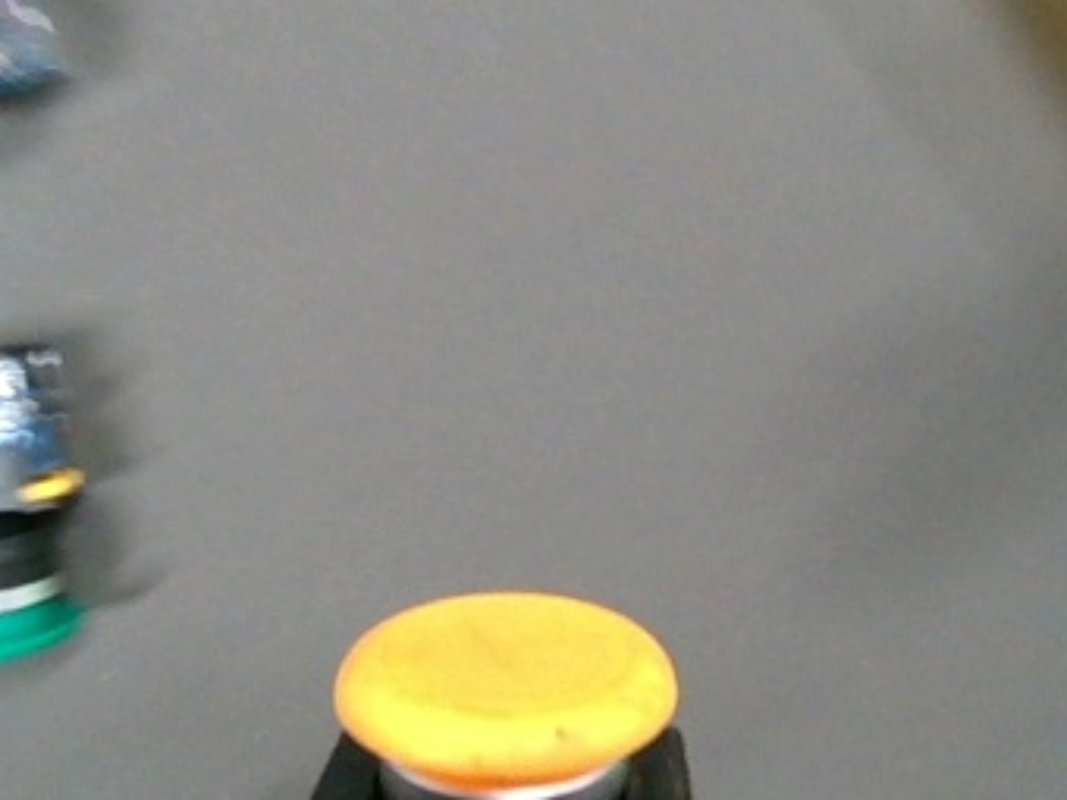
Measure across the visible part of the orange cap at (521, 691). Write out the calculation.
Actual size: about 3.8 cm
Opposite edges: (337, 691), (676, 691)
Size in pixels = 676 - 337 = 339 px
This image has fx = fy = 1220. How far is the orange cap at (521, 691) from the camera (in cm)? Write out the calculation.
Depth = focal length * actual size / size in pixels = 1220 * 3.8 / 339 = 13.7 cm
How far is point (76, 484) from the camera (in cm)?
32.7
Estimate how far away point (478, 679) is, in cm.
13.5
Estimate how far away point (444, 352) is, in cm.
33.6
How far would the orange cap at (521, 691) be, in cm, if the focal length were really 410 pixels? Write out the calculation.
Depth = focal length * actual size / size in pixels = 410 * 3.8 / 339 = 4.6 cm
